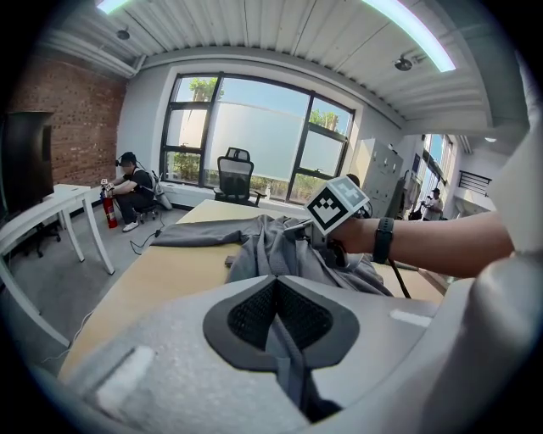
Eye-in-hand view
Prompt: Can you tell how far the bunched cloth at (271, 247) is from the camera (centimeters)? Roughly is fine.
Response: It's roughly 34 centimeters from the lens.

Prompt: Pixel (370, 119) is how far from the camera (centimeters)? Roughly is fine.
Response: Estimated at 167 centimeters.

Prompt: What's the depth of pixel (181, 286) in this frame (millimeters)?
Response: Approximately 194 millimeters.

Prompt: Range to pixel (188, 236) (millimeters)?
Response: Approximately 319 millimeters.

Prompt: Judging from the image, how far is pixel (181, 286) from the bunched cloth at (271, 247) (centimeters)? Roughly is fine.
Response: I'd say 23 centimeters.

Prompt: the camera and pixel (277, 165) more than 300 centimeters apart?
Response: No.

